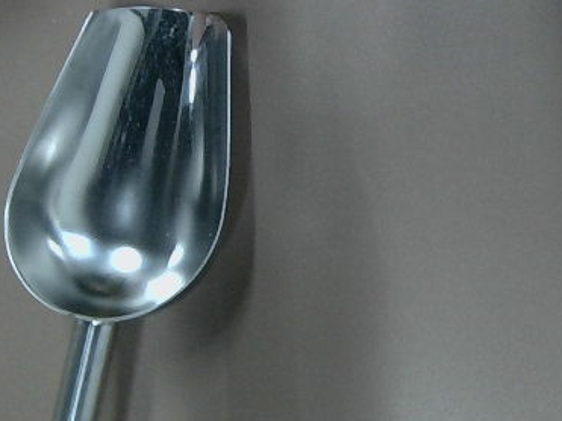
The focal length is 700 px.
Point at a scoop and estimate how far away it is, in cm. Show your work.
Position in the image: (117, 196)
Endpoints: (4, 221), (176, 297)
Apparent size = sqrt((176 - 4)^2 + (297 - 221)^2) = 188 px
Real size ≈ 7.7 cm
Depth = focal length * real size / apparent size = 700 * 7.7 / 188 = 28.7 cm
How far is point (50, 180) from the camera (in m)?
0.292
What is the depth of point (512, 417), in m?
0.309
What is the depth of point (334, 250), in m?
0.322
